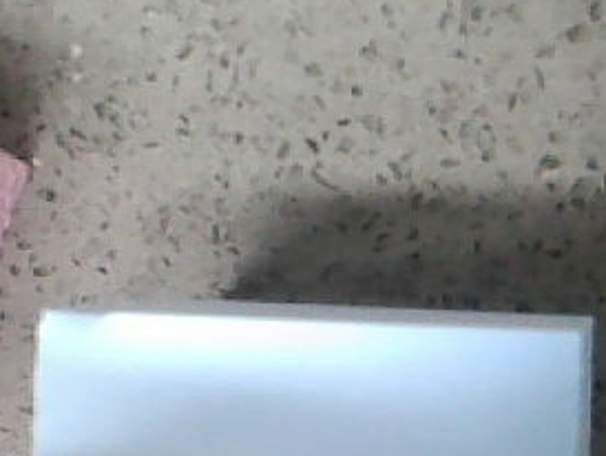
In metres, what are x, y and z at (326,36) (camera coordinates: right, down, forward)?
(0.004, -0.031, 0.179)

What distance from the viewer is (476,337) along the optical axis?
11.0 cm

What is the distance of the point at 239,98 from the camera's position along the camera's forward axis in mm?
183

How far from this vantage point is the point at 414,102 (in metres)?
0.174

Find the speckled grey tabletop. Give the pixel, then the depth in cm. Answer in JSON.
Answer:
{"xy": [538, 23], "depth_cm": 17.0}

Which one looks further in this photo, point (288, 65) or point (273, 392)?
point (288, 65)

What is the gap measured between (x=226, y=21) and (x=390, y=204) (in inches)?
1.65

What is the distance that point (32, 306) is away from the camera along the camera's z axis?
0.626 ft

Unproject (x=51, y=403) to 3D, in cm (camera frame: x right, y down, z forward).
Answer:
(-2.9, 2.0, 12.4)

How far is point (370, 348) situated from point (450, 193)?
63 millimetres

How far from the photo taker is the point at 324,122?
0.178 meters

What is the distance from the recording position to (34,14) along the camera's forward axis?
0.635 feet

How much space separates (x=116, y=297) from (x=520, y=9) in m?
0.082

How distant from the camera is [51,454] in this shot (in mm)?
123

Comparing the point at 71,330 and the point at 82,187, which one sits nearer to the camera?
the point at 71,330

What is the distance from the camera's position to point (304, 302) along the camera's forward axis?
177 millimetres
